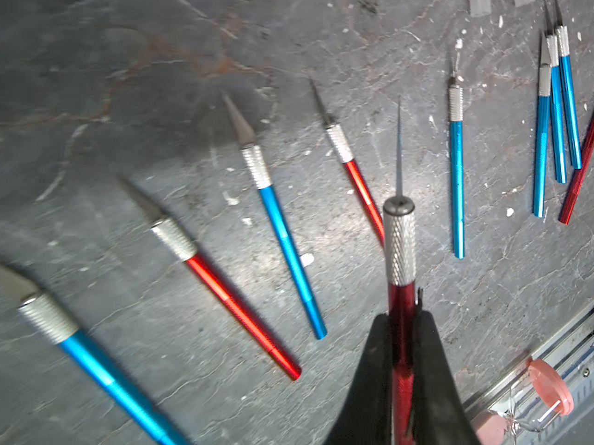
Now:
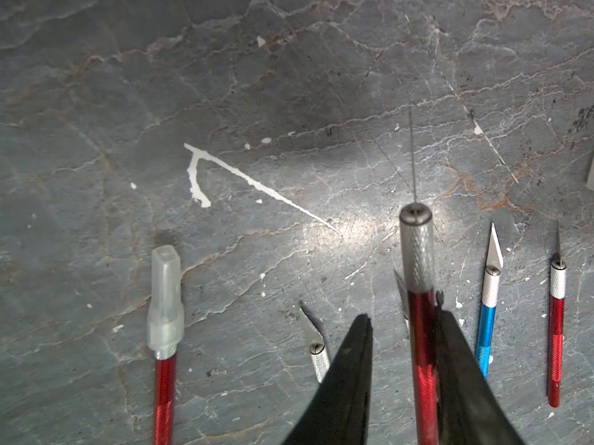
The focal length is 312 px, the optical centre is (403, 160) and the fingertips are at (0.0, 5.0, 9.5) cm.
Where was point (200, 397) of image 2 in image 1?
out of view
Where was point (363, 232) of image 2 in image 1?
[34, 131]
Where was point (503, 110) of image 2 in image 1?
out of view
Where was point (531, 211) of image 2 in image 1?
[271, 70]
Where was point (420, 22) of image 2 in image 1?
out of view
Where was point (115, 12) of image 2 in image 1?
out of view
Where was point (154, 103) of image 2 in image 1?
out of view
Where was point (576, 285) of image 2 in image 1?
[371, 150]
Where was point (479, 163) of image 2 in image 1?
[168, 20]
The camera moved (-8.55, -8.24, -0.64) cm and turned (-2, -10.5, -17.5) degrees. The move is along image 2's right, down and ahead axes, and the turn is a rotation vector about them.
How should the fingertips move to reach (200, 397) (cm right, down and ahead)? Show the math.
In image 1: out of view, so can't triangulate
Estimated depth ≈ 15.4 cm
Right of the camera ≈ -10.1 cm
Down from the camera ≈ 11.1 cm
From the fingertips = (right, down, depth) - fingertips = (-10.1, 11.1, 15.4) - (0.0, 5.0, 9.5) = (-10.1, 6.1, 5.9) cm
Between the fingers? no
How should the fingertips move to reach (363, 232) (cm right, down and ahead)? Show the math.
In image 1: (34, 131)
Lens distortion: small
With the camera's turn undone = (34, 131) rotated by (2, 10.5, 17.5) degrees = (167, 41)
Shift in x = 167 - 363 = -196 px
Pixels from centre = 167 - 403 = -236 px
Depth = (focal length × move right - pixels from centre × move ahead) / shift = (312 × (-8.55) - (-236) × (-0.64)) / (-196) = (-2667.6 - 151.04) / (-196) = -2818.64 / (-196) = 14.4 cm
Right of the camera ≈ -1.9 cm
Down from the camera ≈ 3.1 cm
From the fingertips = (right, down, depth) - fingertips = (-1.9, 3.1, 14.4) - (0.0, 5.0, 9.5) = (-1.9, -1.9, 4.9) cm
Between the fingers? no
